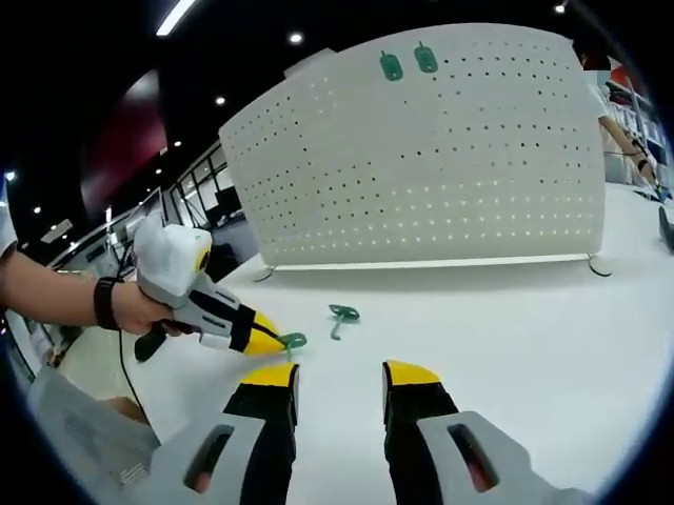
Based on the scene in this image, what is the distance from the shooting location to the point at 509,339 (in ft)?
0.553

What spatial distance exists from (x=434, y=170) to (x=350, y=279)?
0.225 metres

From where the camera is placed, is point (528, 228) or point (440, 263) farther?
point (440, 263)

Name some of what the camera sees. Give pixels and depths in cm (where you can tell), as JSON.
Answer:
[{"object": "person", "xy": [621, 137]}, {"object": "hook", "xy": [293, 340], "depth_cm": 24.6}, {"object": "white pegboard", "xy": [442, 158], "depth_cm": 25.8}]

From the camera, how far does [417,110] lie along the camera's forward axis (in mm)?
238

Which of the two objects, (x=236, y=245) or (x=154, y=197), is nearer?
(x=154, y=197)

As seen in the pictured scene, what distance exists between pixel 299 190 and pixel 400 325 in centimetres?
28.6

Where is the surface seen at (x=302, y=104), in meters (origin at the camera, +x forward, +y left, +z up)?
(0.297, 0.062, 0.256)

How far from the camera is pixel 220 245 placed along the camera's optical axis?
2362 mm

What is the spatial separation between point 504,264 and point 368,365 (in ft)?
0.844

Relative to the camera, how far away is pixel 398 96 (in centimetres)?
23.7

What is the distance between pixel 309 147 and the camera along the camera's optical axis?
335mm

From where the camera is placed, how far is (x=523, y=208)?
0.757ft

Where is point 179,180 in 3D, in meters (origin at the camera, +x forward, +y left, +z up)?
(4.651, 4.430, 2.195)

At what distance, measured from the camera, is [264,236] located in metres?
0.486

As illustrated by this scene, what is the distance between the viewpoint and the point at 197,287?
0.690 ft

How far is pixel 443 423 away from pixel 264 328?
0.228 meters

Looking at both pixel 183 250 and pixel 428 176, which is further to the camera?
pixel 428 176
